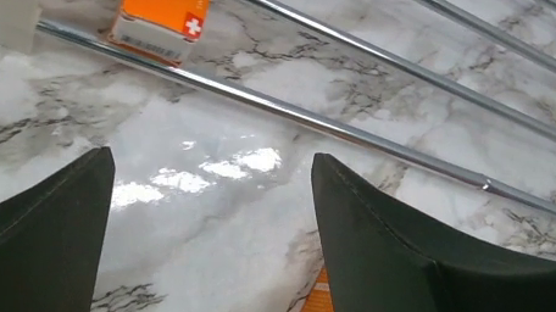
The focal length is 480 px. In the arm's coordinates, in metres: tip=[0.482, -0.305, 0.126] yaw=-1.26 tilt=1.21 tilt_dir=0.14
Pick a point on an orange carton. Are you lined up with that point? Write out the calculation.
Orange carton: pixel (161, 15)
Spot straight below the gripper: (133, 199)
Error right in the picture ≈ -0.009 m, ignoring height (the point only appears right of the landing spot because of the viewpoint)
Error up in the picture ≈ 0.068 m
Picture right, in the arm's axes = (cos(yaw), sin(yaw)) = (cos(-1.26), sin(-1.26)) = (0.306, -0.952)
Picture up, in the arm's axes = (-sin(yaw), cos(yaw)) = (0.952, 0.306)
Move = error right × picture right + error up × picture up = -0.009 × (0.306, -0.952) + 0.068 × (0.952, 0.306) = (0.062, 0.029) m
New position = tip + move = (0.482, -0.305) + (0.062, 0.029) = (0.544, -0.276) m
Distance to move = √(0.062² + 0.029²) = 0.068 m
Lined up (within 0.02 m)? 0.068 ≥ 0.02, so no
